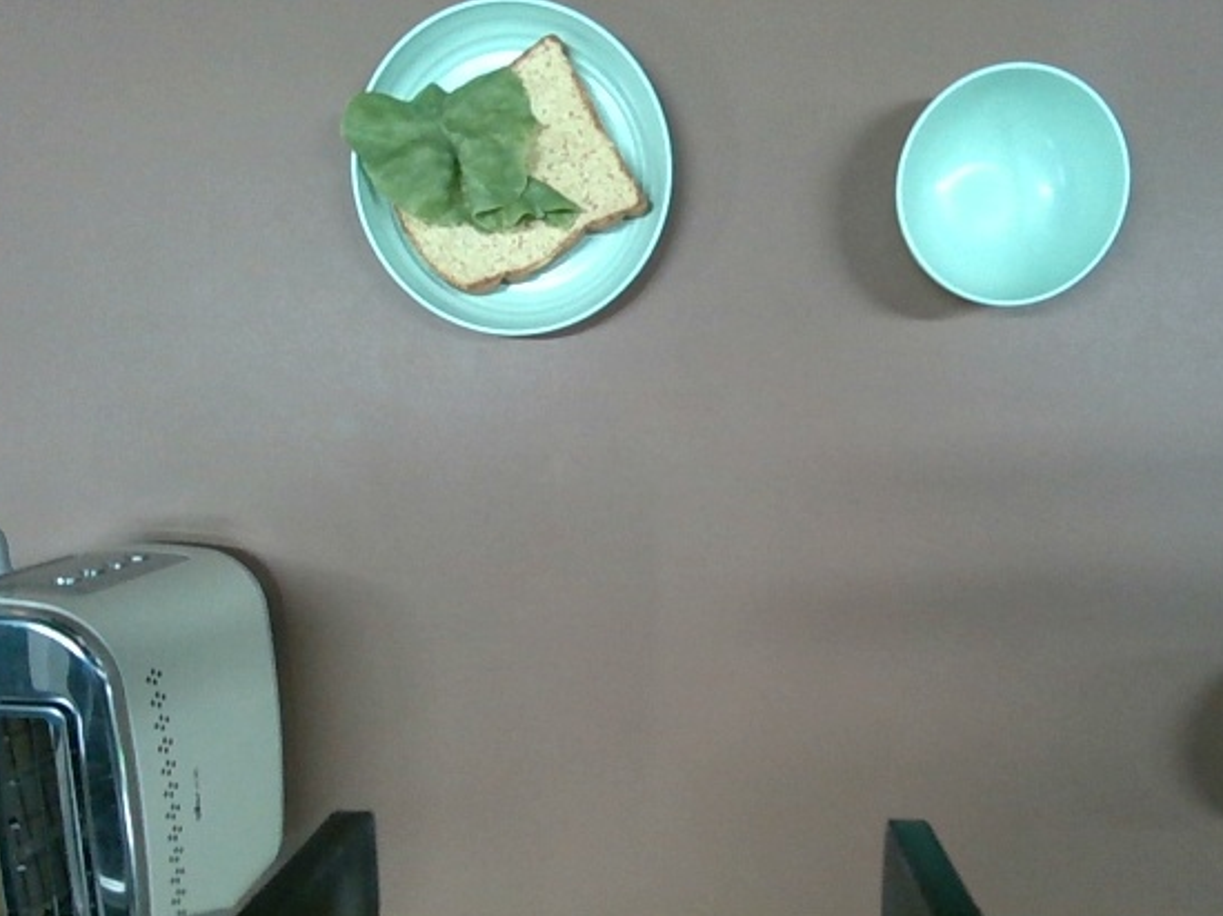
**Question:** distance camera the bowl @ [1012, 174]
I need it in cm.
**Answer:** about 53.8 cm

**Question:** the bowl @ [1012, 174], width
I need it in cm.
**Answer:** about 13.3 cm

